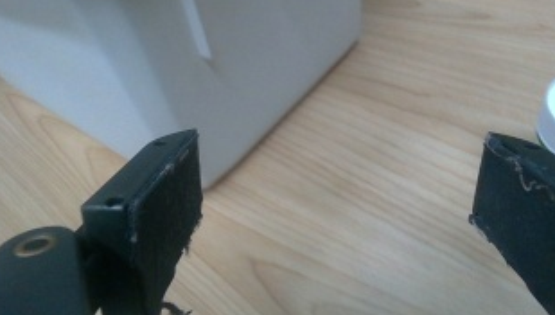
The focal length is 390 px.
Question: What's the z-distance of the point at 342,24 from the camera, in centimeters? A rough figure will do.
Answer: 23cm

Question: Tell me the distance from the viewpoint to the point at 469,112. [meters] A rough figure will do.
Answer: 0.20m

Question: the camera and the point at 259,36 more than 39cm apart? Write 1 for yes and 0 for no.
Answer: 0

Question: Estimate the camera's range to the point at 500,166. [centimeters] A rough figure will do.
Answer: 8cm

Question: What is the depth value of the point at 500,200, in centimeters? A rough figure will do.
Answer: 9cm

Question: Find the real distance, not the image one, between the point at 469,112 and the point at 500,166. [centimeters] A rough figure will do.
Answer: 13cm

